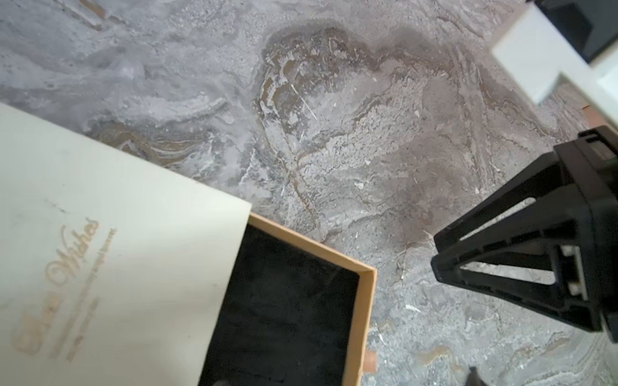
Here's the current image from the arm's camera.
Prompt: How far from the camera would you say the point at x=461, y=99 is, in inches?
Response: 11.7

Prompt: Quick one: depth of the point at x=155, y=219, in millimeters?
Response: 123

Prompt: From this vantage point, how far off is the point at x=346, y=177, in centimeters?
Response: 21.0

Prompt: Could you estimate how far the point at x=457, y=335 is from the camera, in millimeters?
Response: 214

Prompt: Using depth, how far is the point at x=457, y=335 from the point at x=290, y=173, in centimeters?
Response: 16.2

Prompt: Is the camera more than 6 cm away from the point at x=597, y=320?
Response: yes

